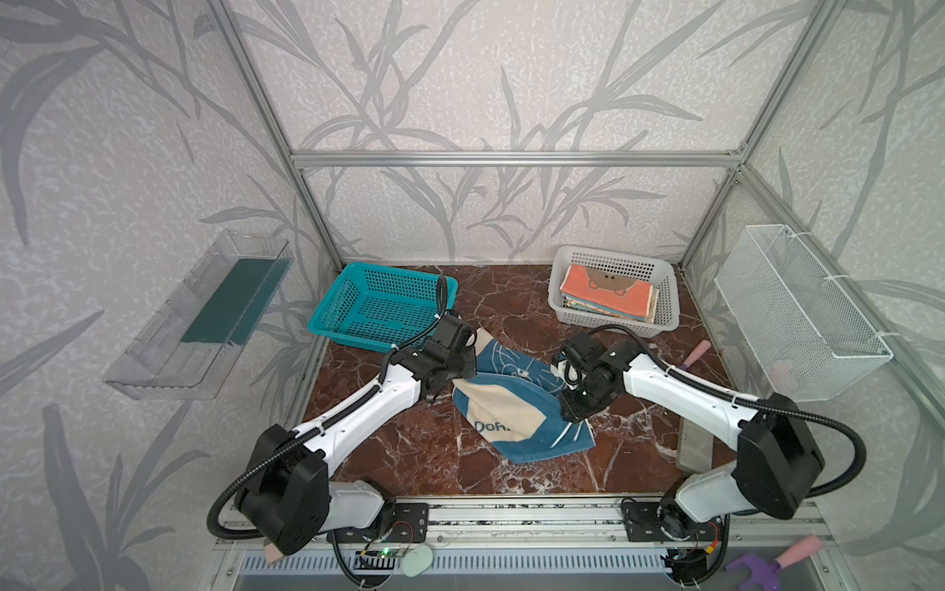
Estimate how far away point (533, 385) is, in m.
0.901
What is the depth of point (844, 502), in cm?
72.0
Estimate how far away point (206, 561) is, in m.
0.720
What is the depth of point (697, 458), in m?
0.814
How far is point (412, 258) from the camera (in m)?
1.286
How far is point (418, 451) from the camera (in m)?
0.858
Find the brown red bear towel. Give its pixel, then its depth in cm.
(622, 289), 110.7 cm
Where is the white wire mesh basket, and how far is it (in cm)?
(794, 336), 80.7 cm
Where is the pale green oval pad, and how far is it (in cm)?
(418, 558), 70.3 cm
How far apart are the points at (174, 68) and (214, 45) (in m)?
0.134
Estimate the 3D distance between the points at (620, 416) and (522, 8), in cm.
94.2
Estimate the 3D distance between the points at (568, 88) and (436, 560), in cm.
106.8
